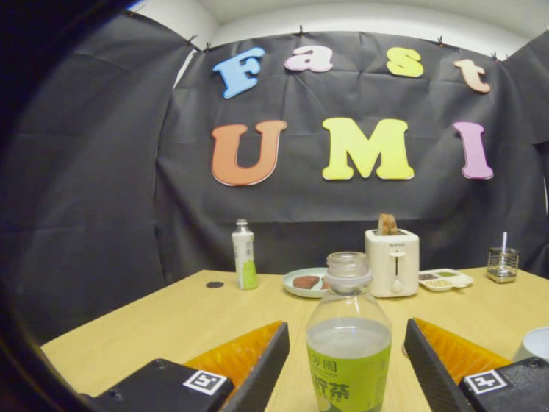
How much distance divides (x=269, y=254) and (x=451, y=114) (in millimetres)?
1026

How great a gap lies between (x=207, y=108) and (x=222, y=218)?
22.87 inches

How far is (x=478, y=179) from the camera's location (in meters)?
0.689

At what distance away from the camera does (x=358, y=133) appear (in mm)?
840

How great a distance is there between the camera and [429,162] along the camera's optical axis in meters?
0.751

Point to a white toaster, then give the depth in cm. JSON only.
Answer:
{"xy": [392, 261], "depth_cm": 46.4}

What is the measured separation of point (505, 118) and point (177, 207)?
5.219 ft

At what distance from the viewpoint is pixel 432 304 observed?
0.381 metres

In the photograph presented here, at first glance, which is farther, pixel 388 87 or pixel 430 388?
pixel 388 87

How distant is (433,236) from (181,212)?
985 millimetres

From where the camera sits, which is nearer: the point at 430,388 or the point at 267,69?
the point at 430,388

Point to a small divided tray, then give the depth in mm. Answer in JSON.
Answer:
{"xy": [445, 279], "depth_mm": 495}

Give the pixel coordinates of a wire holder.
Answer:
(503, 263)

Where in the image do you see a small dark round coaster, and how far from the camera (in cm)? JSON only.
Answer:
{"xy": [214, 284], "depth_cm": 66.1}

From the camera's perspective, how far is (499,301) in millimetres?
303

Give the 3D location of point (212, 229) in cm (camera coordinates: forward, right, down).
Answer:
(87.9, -24.0, 9.6)

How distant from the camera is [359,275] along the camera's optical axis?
0.125 metres

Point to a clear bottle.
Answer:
[348,342]

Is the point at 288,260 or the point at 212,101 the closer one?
the point at 288,260

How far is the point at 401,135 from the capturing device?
79.9 centimetres

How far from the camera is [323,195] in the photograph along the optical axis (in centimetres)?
82.4

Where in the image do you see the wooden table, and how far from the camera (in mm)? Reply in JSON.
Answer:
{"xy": [167, 320], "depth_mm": 384}

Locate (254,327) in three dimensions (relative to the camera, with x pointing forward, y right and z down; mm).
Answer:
(380, -53, 247)
